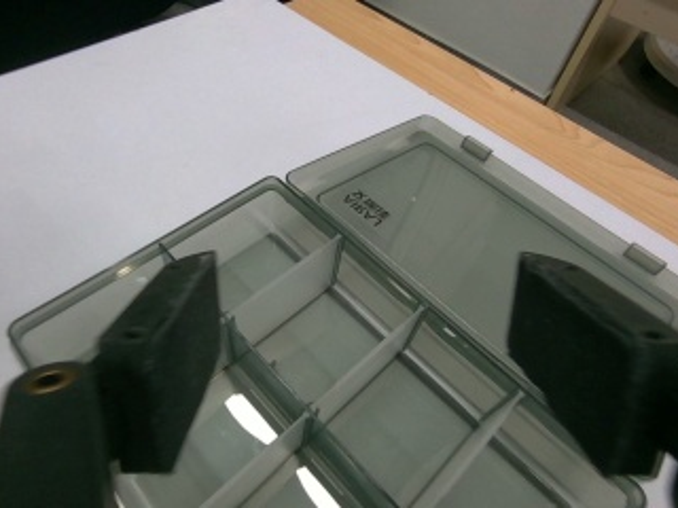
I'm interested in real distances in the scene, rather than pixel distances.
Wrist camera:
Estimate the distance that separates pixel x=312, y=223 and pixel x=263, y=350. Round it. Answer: 7 cm.
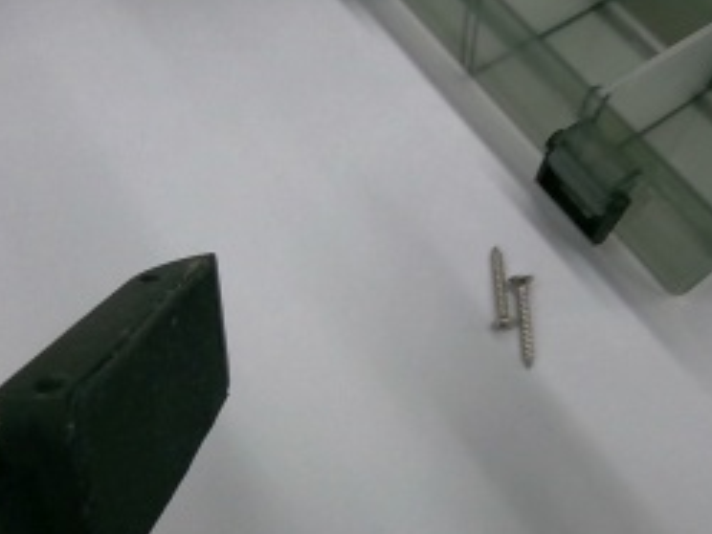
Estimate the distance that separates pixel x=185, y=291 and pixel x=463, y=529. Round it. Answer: 10 cm.
